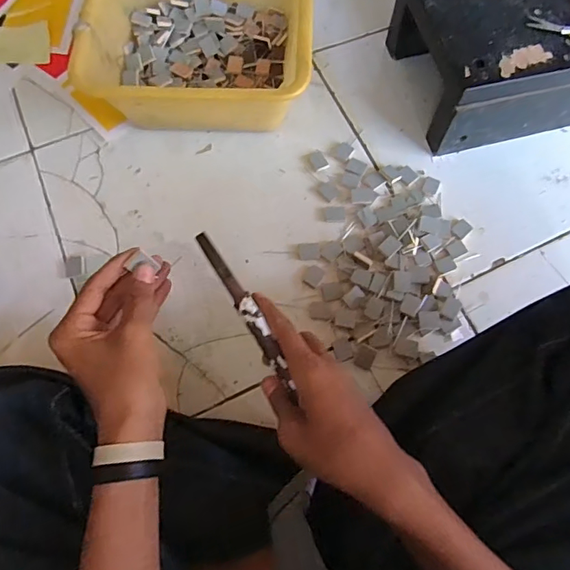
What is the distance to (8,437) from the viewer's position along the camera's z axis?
429mm

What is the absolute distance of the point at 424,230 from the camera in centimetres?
58.3

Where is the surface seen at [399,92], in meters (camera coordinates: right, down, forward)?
(0.165, -0.276, 0.660)

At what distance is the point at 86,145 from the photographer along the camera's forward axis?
0.64 m

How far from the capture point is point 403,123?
64.6 cm

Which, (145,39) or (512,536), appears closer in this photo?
(512,536)

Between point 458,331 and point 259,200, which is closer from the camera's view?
point 458,331

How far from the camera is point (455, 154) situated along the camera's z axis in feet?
2.06

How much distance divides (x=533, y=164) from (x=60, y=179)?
2.058 ft

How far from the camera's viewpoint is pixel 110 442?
38.2 cm

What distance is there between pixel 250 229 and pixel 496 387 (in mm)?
335

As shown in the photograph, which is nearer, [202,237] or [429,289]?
[202,237]

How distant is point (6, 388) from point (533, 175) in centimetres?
64.5

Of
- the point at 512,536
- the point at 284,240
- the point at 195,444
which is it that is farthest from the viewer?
the point at 284,240

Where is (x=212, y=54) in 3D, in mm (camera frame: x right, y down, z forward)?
(-99, -321, 655)

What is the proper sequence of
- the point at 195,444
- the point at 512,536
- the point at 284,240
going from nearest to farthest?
the point at 512,536 → the point at 195,444 → the point at 284,240

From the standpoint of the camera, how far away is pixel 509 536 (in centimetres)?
37.9

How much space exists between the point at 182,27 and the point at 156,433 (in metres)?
0.53

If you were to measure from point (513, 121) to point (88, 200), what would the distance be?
21.51 inches

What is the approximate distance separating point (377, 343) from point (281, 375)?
0.604 ft

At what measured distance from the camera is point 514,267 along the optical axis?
0.59 meters

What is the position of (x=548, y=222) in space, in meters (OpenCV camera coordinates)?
(0.342, -0.082, 0.602)

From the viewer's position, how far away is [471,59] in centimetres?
51.6
